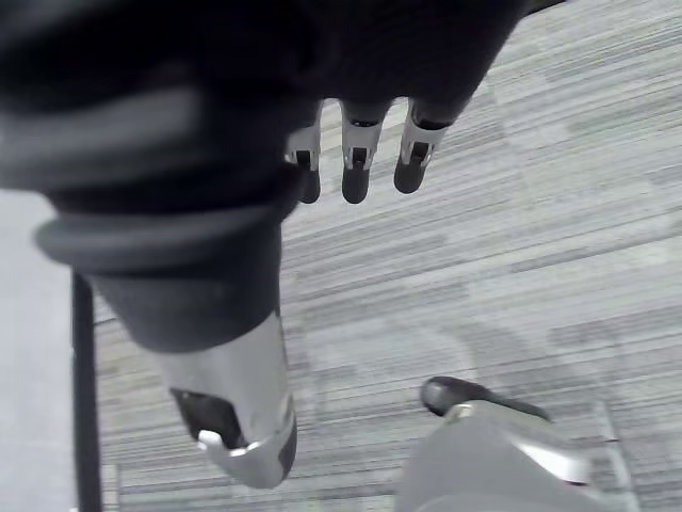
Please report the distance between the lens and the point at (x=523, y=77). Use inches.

It's 23.9 in away.

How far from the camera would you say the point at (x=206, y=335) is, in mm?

About 49 mm.

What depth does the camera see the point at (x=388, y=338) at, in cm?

About 58.8 cm from the camera.

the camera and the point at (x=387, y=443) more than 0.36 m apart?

yes

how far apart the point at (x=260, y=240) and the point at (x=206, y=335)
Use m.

0.017 m

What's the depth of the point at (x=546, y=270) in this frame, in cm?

Depth: 53.3 cm.

